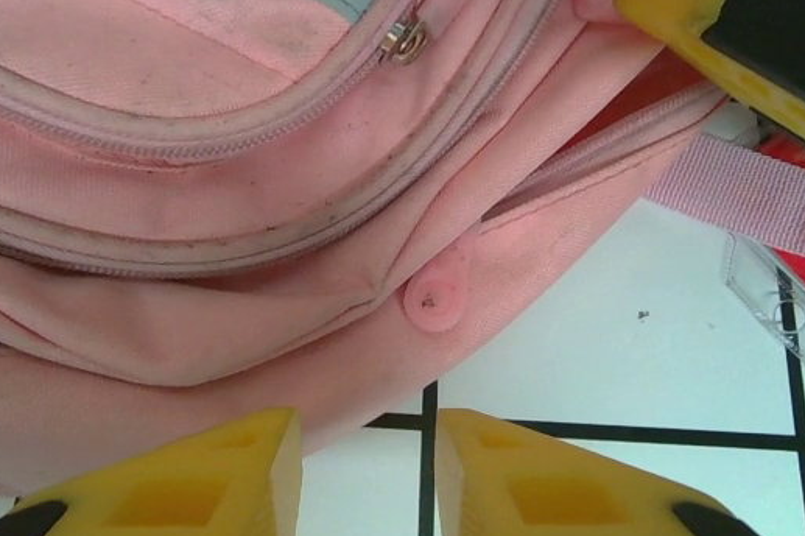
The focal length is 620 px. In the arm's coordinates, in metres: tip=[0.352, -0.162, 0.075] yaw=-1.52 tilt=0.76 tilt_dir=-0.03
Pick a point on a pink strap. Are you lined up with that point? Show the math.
Pink strap: pixel (804, 212)
Spot straight below the gripper: (350, 423)
Error right in the picture ~ 0.116 m
Error up in the picture ~ 0.051 m
Picture right, in the arm's axes = (cos(yaw), sin(yaw)) = (cos(-1.52), sin(-1.52)) = (0.051, -0.999)
Picture up, in the arm's axes = (-sin(yaw), cos(yaw)) = (0.999, 0.051)
Move = error right * picture right + error up * picture up = 0.116 * (0.051, -0.999) + 0.051 * (0.999, 0.051) = (0.057, -0.113) m
Goal = tip + move = (0.352, -0.162) + (0.057, -0.113) = (0.409, -0.275) m
Length of the move = sqrt(0.057**2 + (-0.113)**2) = 0.127 m
Lined up (within 0.02 m)? 0.127 >= 0.02, so no
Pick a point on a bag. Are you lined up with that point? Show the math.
Bag: pixel (243, 122)
Spot straight below the gripper: (350, 423)
Error right in the picture ~ -0.025 m
Error up in the picture ~ 0.060 m
Picture right, in the arm's axes = (cos(yaw), sin(yaw)) = (cos(-1.52), sin(-1.52)) = (0.051, -0.999)
Picture up, in the arm's axes = (-sin(yaw), cos(yaw)) = (0.999, 0.051)
Move = error right * picture right + error up * picture up = -0.025 * (0.051, -0.999) + 0.060 * (0.999, 0.051) = (0.059, 0.028) m
Goal = tip + move = (0.352, -0.162) + (0.059, 0.028) = (0.411, -0.134) m
Length of the move = sqrt(0.059**2 + 0.028**2) = 0.065 m
Lined up (within 0.02 m)? 0.065 >= 0.02, so no
